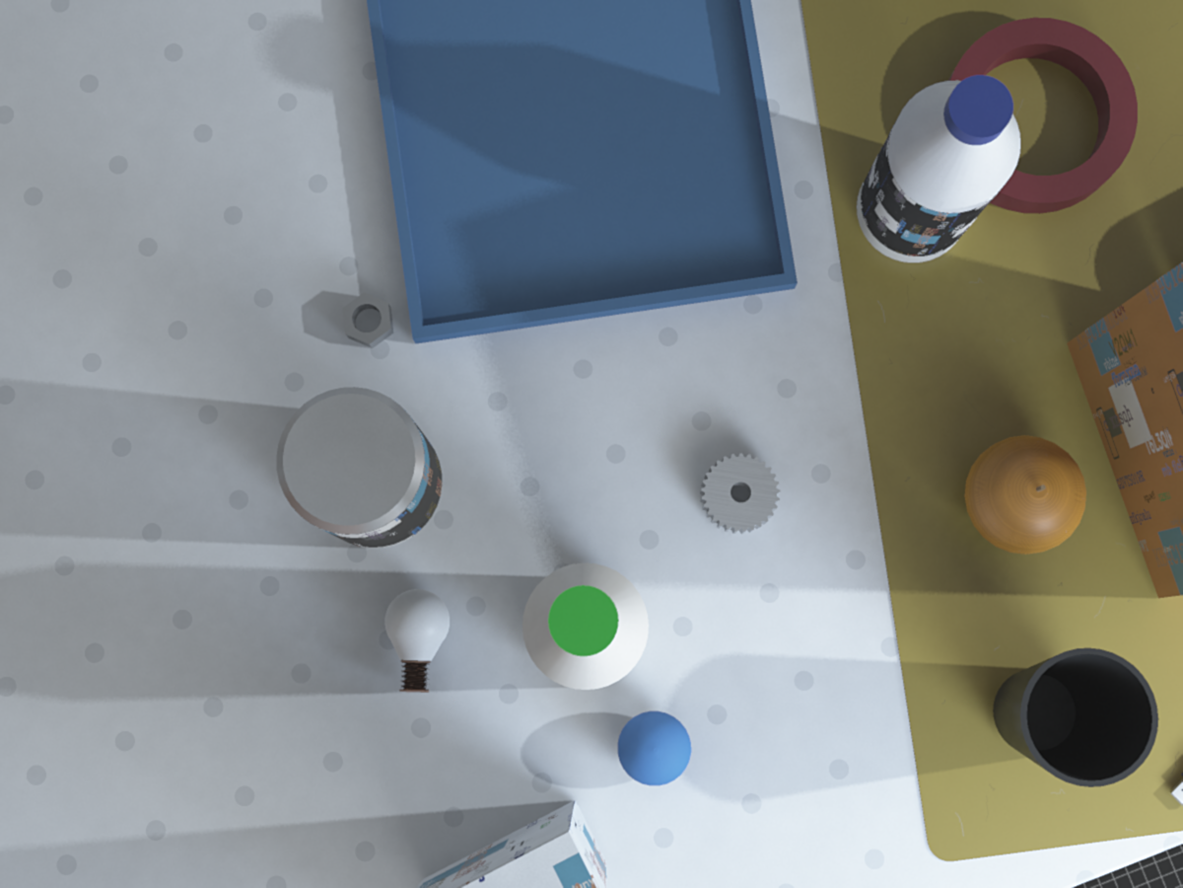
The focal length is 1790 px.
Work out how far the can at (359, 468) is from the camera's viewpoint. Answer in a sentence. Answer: The can at (359, 468) is at a depth of 88.7 centimetres.
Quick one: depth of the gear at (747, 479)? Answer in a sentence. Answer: The gear at (747, 479) lies at roughly 97.8 centimetres from the camera.
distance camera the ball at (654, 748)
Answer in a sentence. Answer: The estimated depth of the ball at (654, 748) from the camera is 93.9 centimetres.
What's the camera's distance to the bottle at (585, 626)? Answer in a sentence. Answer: Measured from the camera, the bottle at (585, 626) is 75.7 centimetres away.
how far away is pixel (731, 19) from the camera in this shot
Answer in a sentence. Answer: Pixel (731, 19) lies at roughly 102.6 centimetres from the camera.
